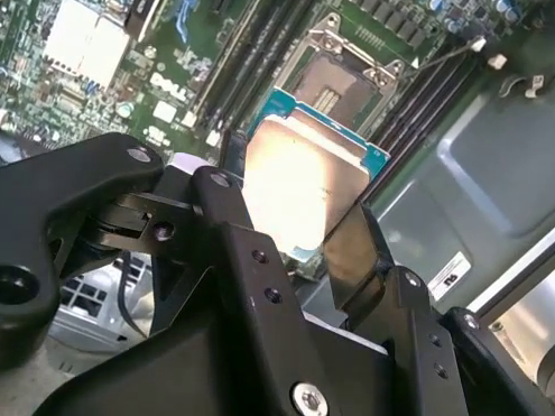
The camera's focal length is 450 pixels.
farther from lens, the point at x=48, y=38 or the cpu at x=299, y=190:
The point at x=48, y=38
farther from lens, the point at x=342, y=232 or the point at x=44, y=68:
The point at x=44, y=68
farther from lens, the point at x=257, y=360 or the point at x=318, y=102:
The point at x=318, y=102
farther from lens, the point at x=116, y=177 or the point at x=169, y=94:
The point at x=169, y=94
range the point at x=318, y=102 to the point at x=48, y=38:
18.4 centimeters
